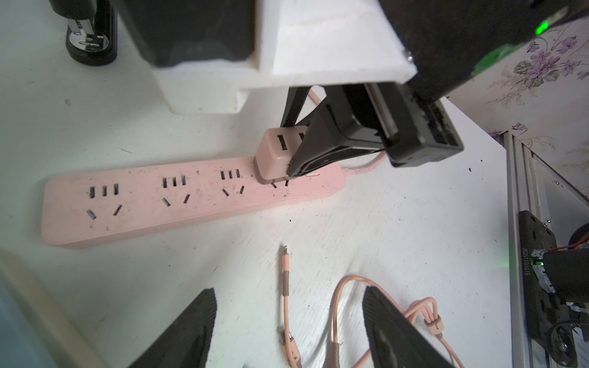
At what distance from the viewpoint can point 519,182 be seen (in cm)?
40.7

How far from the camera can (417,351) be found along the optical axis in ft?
0.20

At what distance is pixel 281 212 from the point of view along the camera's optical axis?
0.675 ft

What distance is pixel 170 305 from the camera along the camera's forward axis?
0.15m

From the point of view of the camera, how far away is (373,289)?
90 mm

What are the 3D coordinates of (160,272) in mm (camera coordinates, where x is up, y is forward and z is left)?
(-64, 155, 98)

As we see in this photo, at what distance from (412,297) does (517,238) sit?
262 millimetres

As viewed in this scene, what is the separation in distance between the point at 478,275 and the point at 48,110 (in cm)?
49.0

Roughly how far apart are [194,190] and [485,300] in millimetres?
361

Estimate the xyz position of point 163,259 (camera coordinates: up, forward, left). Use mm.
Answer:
(-56, 159, 98)

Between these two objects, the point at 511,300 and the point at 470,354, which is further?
the point at 511,300

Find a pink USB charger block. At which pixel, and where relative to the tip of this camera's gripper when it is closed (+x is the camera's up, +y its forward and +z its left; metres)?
[276, 156], offset (0.067, 0.049, 0.010)

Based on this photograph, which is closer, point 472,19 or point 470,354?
point 472,19

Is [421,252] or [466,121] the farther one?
[466,121]

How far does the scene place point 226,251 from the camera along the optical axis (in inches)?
6.93

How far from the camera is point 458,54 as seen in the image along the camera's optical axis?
0.07 metres

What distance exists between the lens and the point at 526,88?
426 millimetres

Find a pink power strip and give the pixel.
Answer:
(143, 207)

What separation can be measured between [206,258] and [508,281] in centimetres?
39.8
